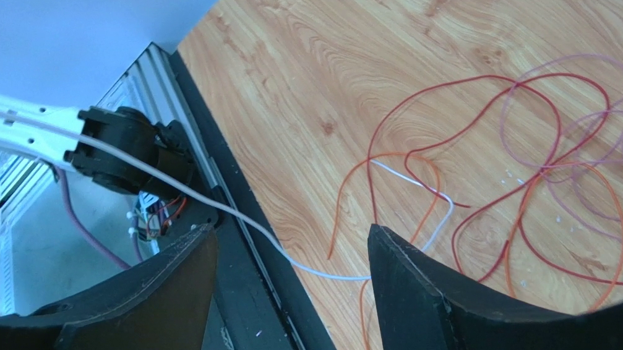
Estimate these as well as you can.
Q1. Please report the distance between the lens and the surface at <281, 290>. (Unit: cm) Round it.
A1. 41 cm

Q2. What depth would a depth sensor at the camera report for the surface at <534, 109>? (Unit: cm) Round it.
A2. 34 cm

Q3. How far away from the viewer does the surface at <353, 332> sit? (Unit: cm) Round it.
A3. 35 cm

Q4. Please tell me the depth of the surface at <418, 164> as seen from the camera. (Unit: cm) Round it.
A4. 38 cm

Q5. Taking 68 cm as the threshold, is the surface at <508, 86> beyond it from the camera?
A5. No

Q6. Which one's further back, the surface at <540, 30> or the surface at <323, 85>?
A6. The surface at <323, 85>

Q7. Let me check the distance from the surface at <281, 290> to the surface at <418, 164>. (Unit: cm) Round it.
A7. 19 cm

